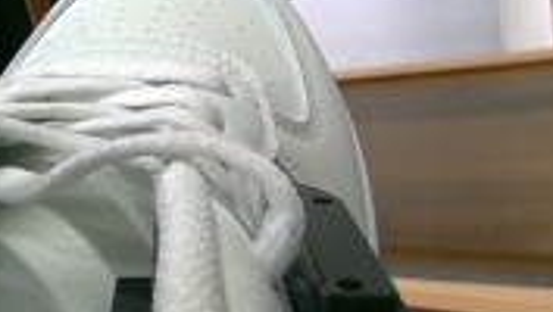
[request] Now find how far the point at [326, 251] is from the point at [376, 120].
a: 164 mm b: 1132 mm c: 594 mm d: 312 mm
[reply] d
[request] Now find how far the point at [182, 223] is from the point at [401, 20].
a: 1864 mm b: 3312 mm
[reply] a
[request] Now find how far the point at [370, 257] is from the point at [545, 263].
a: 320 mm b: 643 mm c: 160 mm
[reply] c
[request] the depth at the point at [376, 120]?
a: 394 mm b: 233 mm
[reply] a
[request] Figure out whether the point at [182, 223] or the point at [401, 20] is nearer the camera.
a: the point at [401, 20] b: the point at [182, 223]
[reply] b
